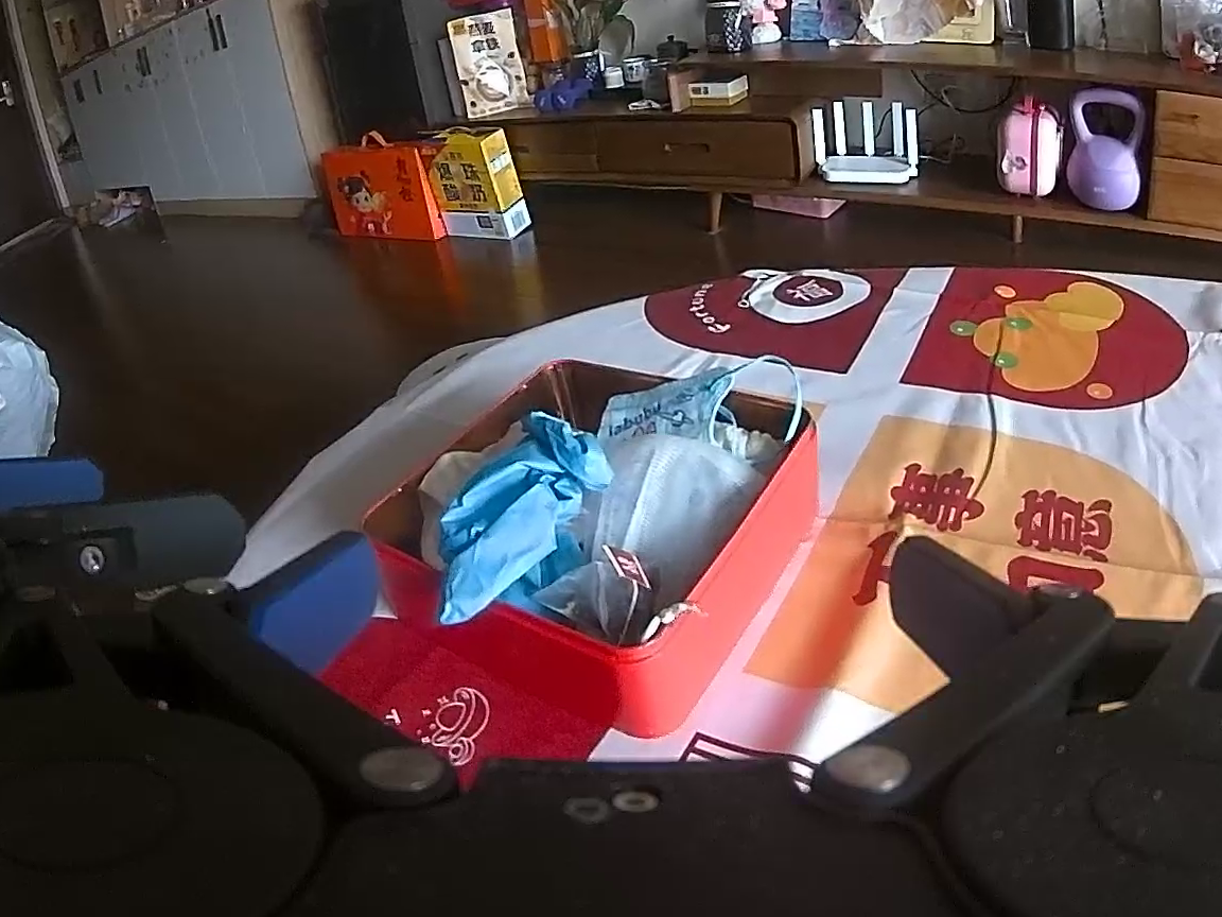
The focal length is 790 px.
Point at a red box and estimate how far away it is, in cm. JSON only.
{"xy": [646, 689], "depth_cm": 29.8}
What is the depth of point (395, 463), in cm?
53.2
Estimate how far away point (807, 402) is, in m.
0.52
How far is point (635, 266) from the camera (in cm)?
197.8
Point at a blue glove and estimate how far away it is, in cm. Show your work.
Pixel: (499, 531)
Edges: (439, 617), (598, 441)
Size in the image = √((598 − 439)² + (617 − 441)²) = 237 px
True size ≈ 10.7 cm
Depth = focal length × true size ÷ size in the image = 790 × 10.7 ÷ 237 = 35.7 cm
